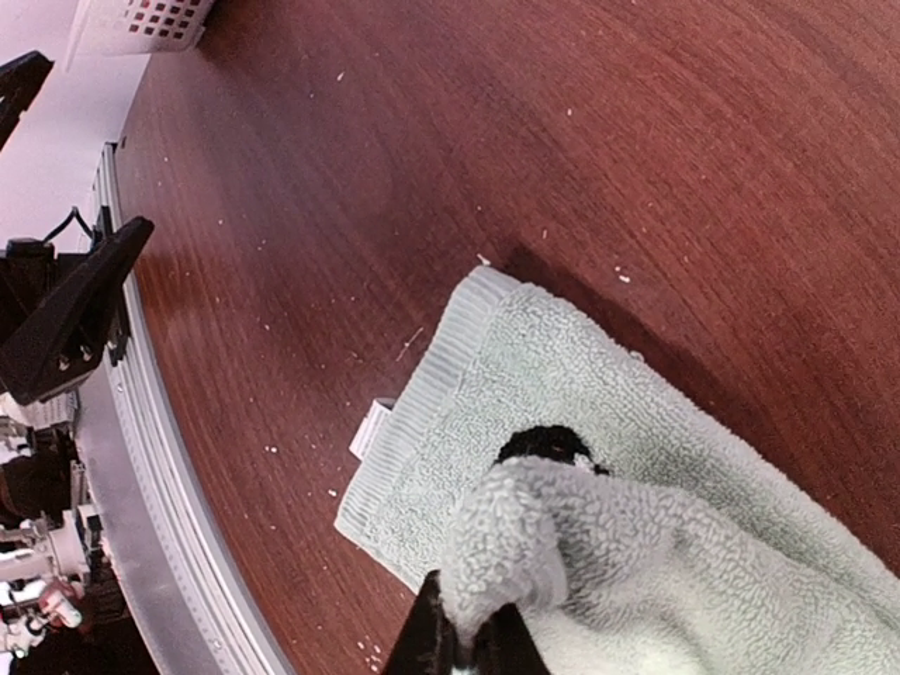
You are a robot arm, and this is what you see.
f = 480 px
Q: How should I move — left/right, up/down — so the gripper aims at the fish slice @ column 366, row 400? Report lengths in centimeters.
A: Not in the image
